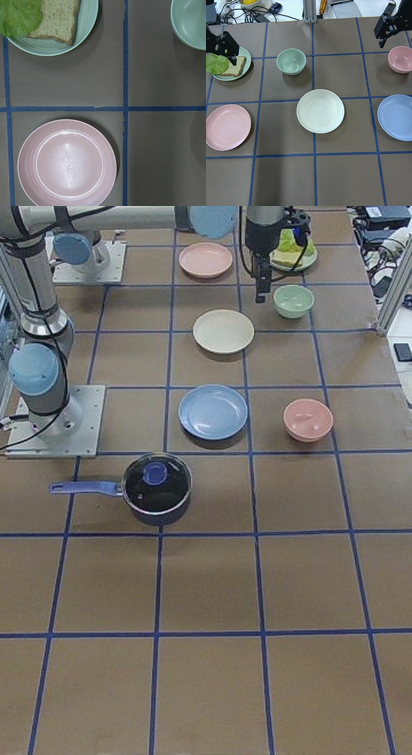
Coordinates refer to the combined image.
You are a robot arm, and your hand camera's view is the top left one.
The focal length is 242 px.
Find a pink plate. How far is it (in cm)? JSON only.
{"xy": [67, 166], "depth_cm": 52.1}
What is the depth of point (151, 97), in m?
0.504
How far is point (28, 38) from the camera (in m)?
0.480
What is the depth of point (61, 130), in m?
0.507
